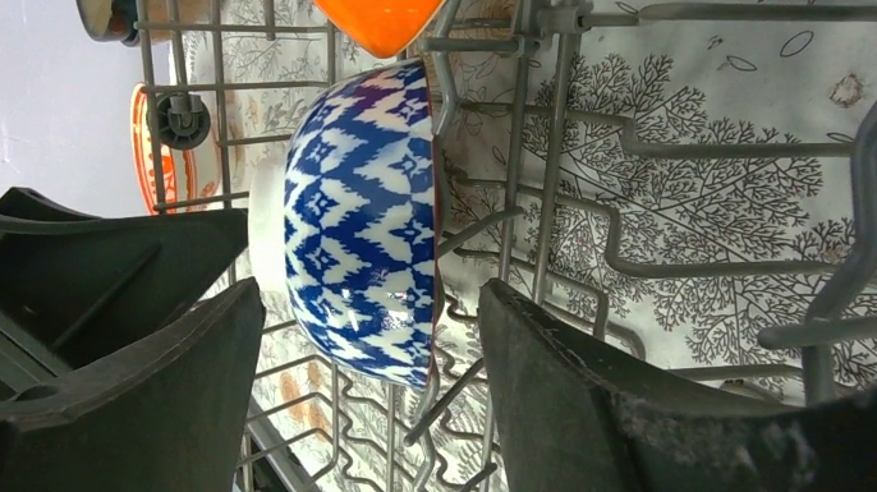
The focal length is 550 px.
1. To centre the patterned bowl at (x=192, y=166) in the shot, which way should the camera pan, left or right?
left
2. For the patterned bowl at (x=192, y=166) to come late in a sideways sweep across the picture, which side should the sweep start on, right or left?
right
